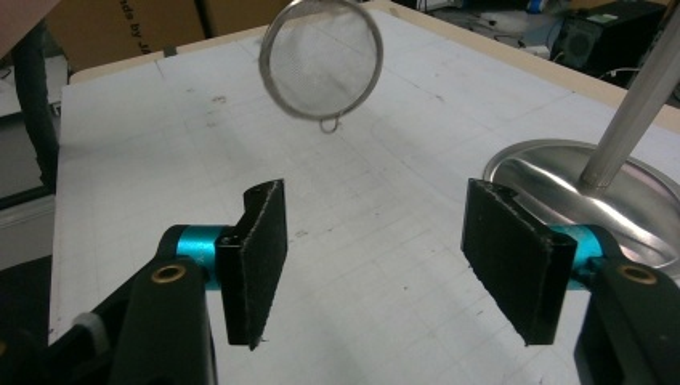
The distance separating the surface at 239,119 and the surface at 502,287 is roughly 34 cm.
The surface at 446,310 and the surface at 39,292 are 38 cm apart.
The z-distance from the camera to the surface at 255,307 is 8 cm.
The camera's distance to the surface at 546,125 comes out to 33 cm.
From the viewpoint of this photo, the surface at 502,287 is 9 cm away.
